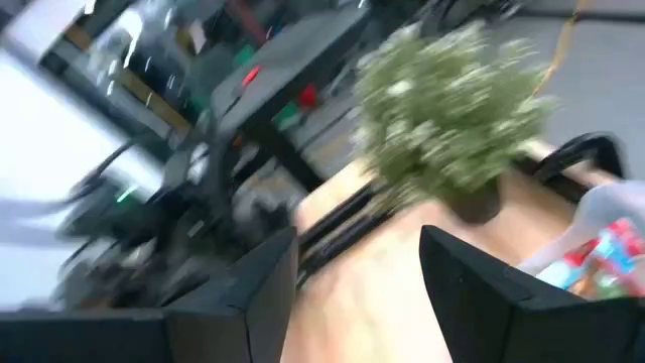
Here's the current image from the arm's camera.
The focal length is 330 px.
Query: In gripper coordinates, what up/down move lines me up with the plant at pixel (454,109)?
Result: Up 2.0 cm.
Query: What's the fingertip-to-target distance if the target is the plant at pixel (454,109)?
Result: About 18.5 cm.
